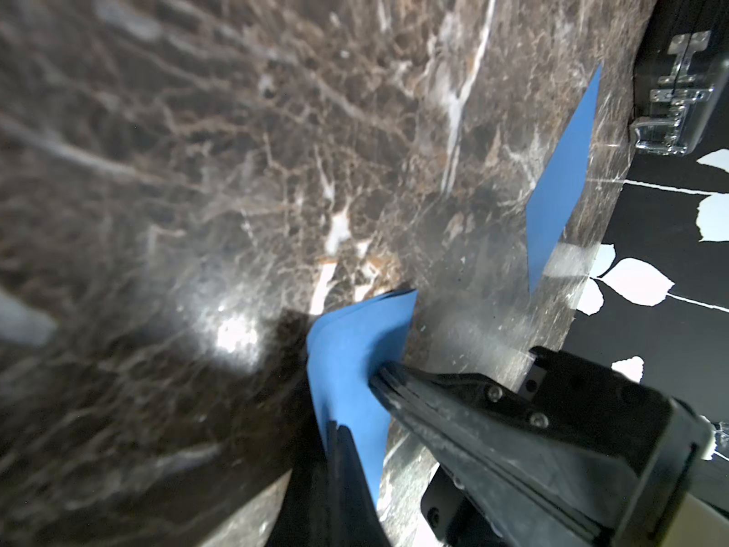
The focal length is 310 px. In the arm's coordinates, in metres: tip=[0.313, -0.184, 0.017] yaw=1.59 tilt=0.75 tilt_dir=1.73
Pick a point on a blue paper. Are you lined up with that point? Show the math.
Blue paper: pixel (355, 338)
Going straight down, the gripper lands at: (320, 428)
Gap right in the image: about 0.012 m
Gap up in the image: about 0.028 m
Image right, in the arm's axes = (cos(yaw), sin(yaw)) = (cos(1.59), sin(1.59)) = (-0.019, 1.000)
Image up, in the arm's axes = (-sin(yaw), cos(yaw)) = (-1.000, -0.019)
Move = gap right * image right + gap up * image up = 0.012 * (-0.019, 1.000) + 0.028 * (-1.000, -0.019) = (-0.028, 0.011) m
Target = tip + move = (0.313, -0.184) + (-0.028, 0.011) = (0.285, -0.173) m
Distance to move = sqrt((-0.028)^2 + 0.011^2) = 0.030 m
Lined up (within 0.02 m)? 0.030 >= 0.02, so no
